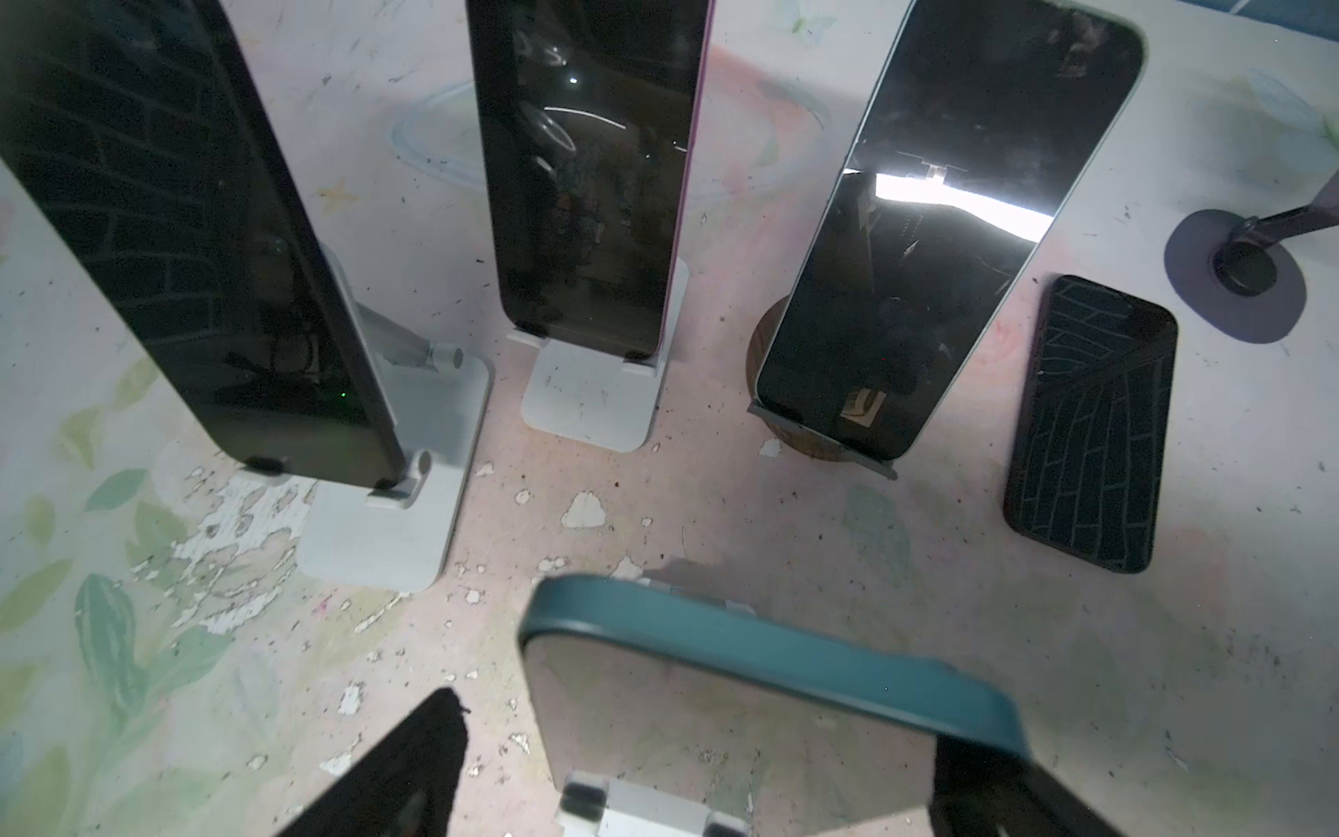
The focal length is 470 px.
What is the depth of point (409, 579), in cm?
22.2
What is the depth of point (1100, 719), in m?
0.22
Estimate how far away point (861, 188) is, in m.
0.17
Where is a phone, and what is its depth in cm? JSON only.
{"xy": [1085, 469], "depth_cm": 24.7}
